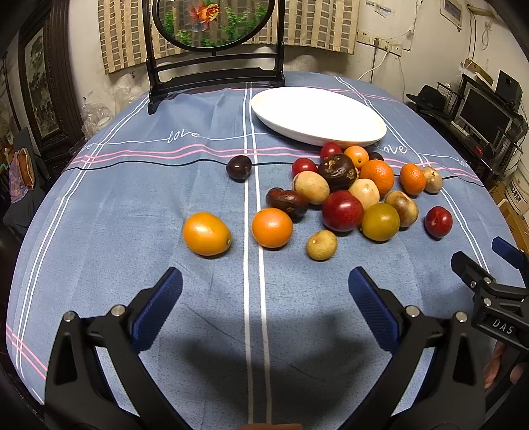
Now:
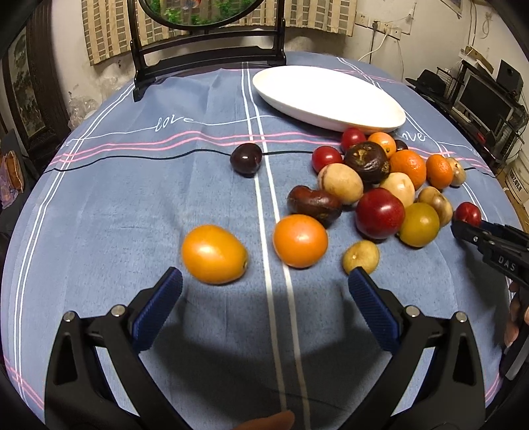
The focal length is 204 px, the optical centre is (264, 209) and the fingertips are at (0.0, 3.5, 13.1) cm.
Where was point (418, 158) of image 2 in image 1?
[384, 166]
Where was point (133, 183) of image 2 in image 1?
[148, 183]
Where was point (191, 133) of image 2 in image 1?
[197, 145]
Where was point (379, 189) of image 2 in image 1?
[343, 191]
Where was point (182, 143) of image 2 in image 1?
[189, 154]
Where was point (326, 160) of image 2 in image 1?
[302, 169]
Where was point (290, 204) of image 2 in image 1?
[266, 201]
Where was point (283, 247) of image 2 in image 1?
[257, 231]
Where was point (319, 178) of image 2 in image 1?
[292, 182]
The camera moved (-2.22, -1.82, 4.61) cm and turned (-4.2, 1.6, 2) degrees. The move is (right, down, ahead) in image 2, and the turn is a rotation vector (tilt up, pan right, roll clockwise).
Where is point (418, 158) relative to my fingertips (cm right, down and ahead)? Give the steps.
Match in image 1: (384, 166)
Lens distortion: too large to triangulate
Depth ≈ 15.8 cm
Right of the camera ≈ 15.6 cm
Down from the camera ≈ -5.2 cm
Offset = (right, down, depth) - fingertips = (15.6, -5.2, 15.8) - (0.0, 3.5, 13.1) = (15.6, -8.7, 2.7) cm
Between the fingers? no
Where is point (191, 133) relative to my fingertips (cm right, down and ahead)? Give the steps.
Match in image 1: (197, 145)
Lens distortion: small
With the camera's turn undone = (197, 145) rotated by (4.2, -1.6, -2) degrees = (186, 130)
Shift in x = 186 - 191 = -5 px, too small to triangulate
Depth ≈ 21.9 cm
Right of the camera ≈ -8.6 cm
Down from the camera ≈ -9.1 cm
Offset = (right, down, depth) - fingertips = (-8.6, -9.1, 21.9) - (0.0, 3.5, 13.1) = (-8.6, -12.6, 8.8) cm
Between the fingers? no
